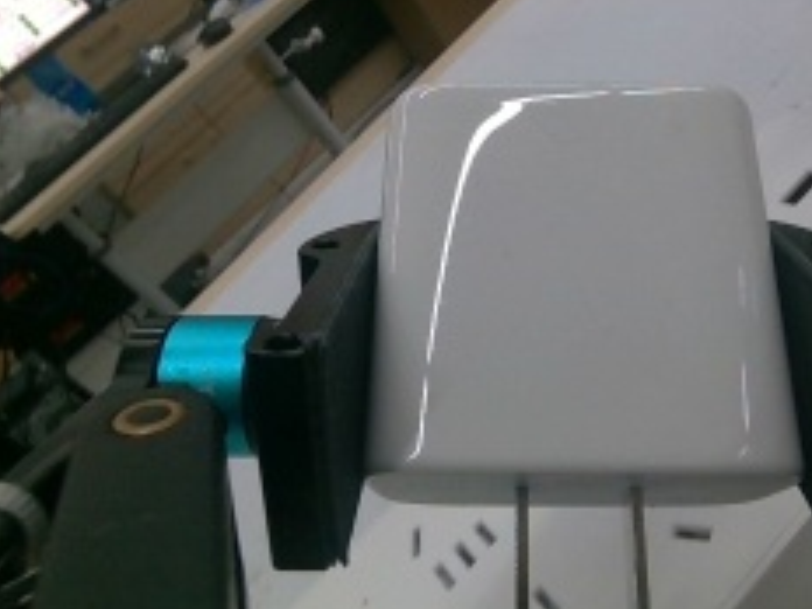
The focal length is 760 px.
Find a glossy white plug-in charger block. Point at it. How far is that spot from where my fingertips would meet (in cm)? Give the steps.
Where the fingertips would meet: pixel (568, 286), depth ≈ 11.2 cm
Glossy white plug-in charger block: pixel (579, 369), depth ≈ 7.5 cm
Forward = object depth - fingertip depth = 7.5 - 11.2 = -3.7 cm
Right of the fingertips ≈ -0.2 cm
Down from the fingertips ≈ 0.8 cm
Total distance = sqrt(forward^2 + right^2 + down^2) = sqrt((-3.7)^2 + (-0.2)^2 + 0.8^2) = 3.8 cm
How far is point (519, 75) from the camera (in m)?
0.435
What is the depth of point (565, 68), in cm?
40.8
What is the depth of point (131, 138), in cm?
129.2
